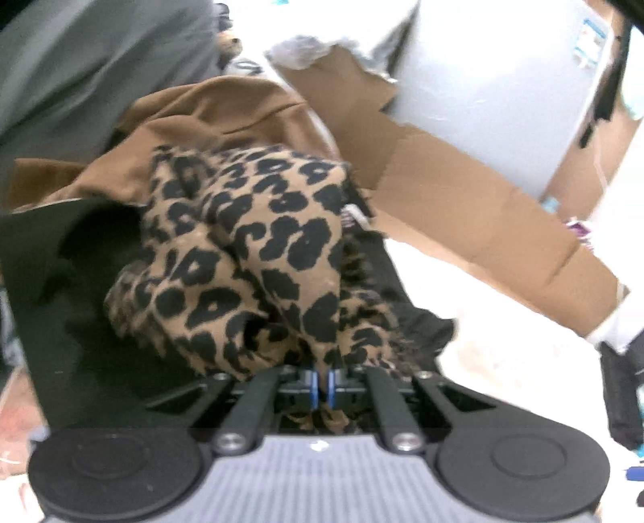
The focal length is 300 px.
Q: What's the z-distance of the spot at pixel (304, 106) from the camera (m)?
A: 0.374
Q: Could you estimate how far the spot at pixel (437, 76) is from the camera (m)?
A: 0.501
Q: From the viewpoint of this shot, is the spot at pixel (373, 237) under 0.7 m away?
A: Yep
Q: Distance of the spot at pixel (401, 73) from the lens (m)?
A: 0.534
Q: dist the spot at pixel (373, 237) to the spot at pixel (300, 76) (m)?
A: 0.412
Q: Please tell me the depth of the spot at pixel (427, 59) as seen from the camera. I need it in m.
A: 0.487
